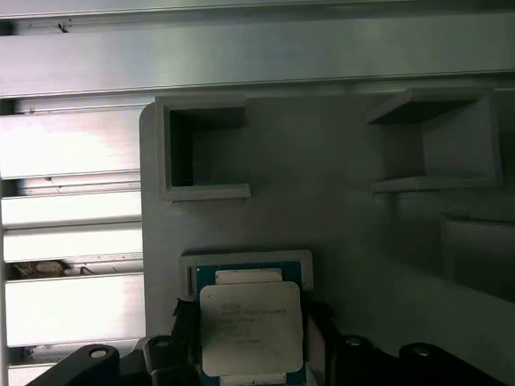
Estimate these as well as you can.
1. Measure the width of the grey fixture tray at pixel <440, 130> from the image.
[1] 4.5 centimeters
[2] 2.7 centimeters
[3] 1.6 centimeters
[4] 7.6 centimeters
[1] 4.5 centimeters
2. So how far away from us is the grey fixture tray at pixel <440, 130> in this picture?
[1] 7.1 centimeters
[2] 15.3 centimeters
[2] 15.3 centimeters
